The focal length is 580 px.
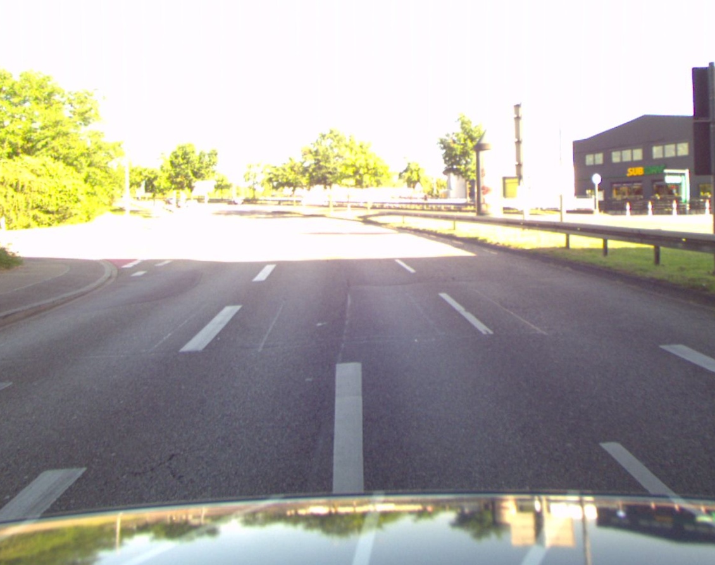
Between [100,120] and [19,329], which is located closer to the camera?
[19,329]

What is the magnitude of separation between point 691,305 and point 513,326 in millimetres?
2632

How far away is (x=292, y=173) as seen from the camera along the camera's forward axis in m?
71.6

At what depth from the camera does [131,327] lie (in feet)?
28.8

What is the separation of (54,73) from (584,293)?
61.8 meters

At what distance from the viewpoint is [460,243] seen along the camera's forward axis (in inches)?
822

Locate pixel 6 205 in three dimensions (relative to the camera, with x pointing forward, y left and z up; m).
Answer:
(42.53, 25.27, 5.80)

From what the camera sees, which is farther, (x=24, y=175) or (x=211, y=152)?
(x=211, y=152)

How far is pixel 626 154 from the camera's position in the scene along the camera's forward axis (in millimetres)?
49501

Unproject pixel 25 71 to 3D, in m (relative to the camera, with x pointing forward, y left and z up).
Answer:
(52.09, 30.25, 19.45)

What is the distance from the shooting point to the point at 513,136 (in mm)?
23227

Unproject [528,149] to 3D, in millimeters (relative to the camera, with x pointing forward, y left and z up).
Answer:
(23328, -7291, 5628)

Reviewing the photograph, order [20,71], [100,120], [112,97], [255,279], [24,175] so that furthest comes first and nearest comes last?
[100,120]
[112,97]
[20,71]
[24,175]
[255,279]

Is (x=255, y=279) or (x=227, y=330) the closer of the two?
(x=227, y=330)

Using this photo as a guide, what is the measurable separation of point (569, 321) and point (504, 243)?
1052 centimetres

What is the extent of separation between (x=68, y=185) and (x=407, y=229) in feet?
99.0

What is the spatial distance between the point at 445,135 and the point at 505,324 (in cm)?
4855

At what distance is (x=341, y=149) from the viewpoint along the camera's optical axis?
58.9 meters

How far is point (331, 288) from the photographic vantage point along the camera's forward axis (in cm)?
1149

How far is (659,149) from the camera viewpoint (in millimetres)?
46129

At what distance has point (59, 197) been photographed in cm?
4566

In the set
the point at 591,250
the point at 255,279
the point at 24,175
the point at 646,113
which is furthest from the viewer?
the point at 646,113

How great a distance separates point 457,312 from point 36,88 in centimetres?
5622
